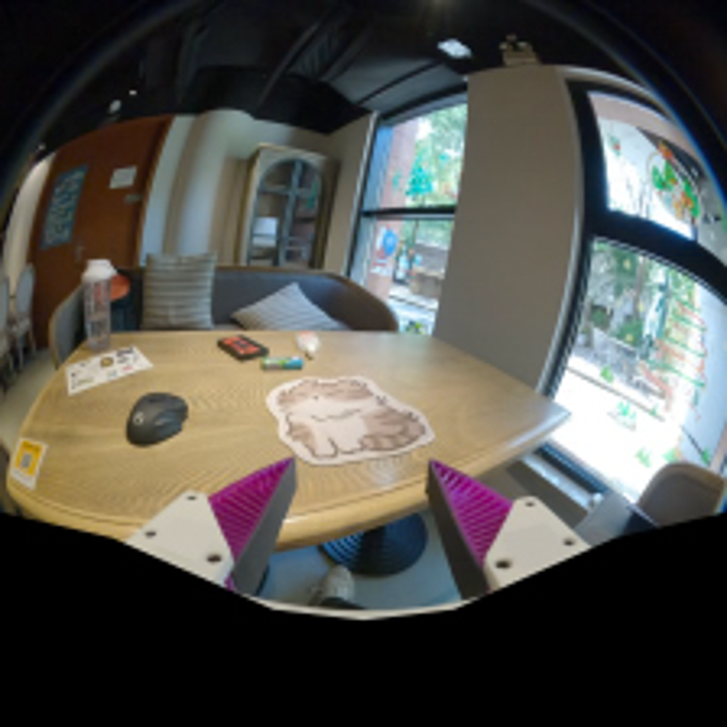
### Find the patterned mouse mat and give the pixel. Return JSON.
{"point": [345, 417]}

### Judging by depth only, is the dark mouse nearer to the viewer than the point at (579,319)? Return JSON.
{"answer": true}

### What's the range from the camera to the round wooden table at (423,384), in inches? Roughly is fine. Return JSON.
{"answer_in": 25}

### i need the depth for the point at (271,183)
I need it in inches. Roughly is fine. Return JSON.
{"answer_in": 80}

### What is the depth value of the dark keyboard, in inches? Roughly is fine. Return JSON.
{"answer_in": null}

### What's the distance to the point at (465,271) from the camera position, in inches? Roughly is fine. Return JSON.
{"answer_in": 53}

